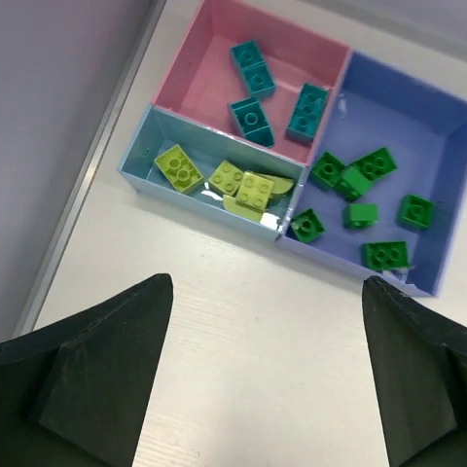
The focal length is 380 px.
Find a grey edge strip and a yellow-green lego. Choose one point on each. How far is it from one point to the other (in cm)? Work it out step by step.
Grey edge strip: pixel (30, 313), depth ≈ 39.5 cm
Yellow-green lego: pixel (181, 172), depth ≈ 41.4 cm
Offset in the image plane ≈ 21.6 cm
Depth offset = 41.4 - 39.5 = 1.9 cm
Distance = √(offset in the image plane² + depth offset²) = √(21.6² + 1.9²) = 21.7 cm
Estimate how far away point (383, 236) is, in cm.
45.0
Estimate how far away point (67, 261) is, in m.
0.405
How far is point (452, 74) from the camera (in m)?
0.506
